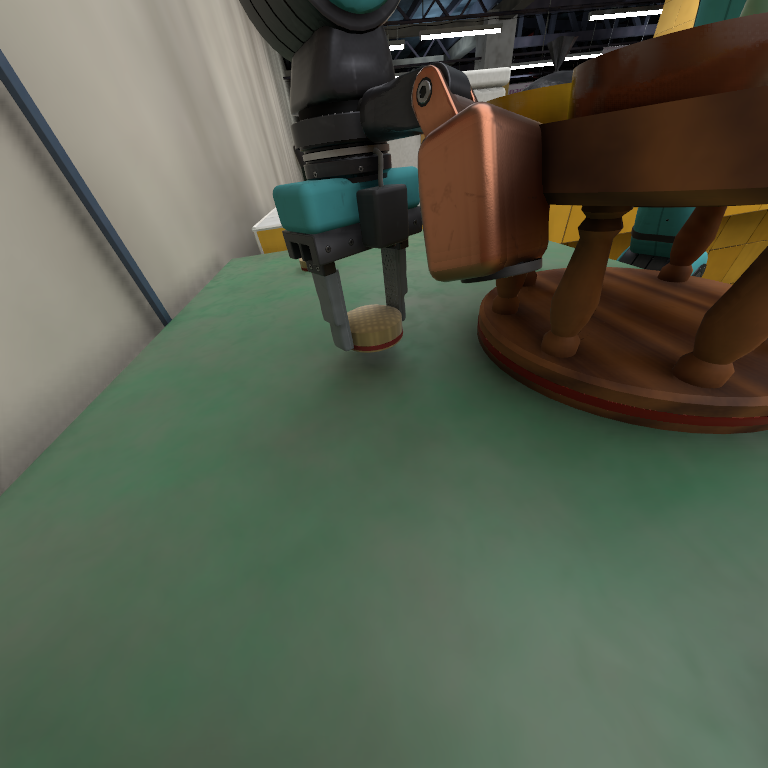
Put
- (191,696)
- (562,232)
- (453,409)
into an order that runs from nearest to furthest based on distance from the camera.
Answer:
1. (191,696)
2. (453,409)
3. (562,232)

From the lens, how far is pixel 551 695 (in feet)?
0.348

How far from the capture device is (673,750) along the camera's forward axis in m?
0.094

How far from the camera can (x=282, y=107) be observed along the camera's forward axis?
3906 mm

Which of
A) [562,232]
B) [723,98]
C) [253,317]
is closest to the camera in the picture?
[723,98]

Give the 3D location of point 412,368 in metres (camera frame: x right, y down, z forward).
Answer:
(0.029, -0.016, 0.280)

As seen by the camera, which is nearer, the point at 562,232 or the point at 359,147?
the point at 359,147

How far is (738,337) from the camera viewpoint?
0.157m

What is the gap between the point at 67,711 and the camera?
0.381ft

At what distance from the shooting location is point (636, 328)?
24.2 cm

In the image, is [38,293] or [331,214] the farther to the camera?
[38,293]

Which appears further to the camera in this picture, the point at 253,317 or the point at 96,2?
the point at 96,2

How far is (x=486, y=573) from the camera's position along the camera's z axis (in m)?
0.139

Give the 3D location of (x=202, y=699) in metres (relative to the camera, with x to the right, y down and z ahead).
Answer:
(-0.076, 0.132, 0.115)

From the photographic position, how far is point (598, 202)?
12.6cm

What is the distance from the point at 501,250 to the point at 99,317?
47.9cm

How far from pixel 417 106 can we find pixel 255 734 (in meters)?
0.280

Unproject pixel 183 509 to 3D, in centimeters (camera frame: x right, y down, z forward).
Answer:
(-13.4, 8.4, 18.4)

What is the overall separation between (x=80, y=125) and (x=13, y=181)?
0.184m

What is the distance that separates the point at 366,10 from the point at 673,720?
0.335 metres

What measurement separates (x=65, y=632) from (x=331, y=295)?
24.5cm

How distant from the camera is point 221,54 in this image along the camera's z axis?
1202 mm

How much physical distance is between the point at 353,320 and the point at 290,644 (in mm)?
232
